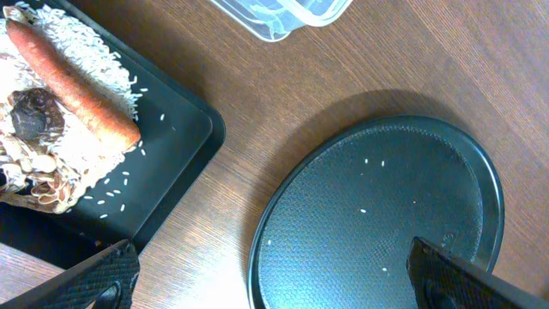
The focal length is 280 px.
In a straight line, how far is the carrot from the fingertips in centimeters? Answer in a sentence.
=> I'd put it at 22.3 centimeters.
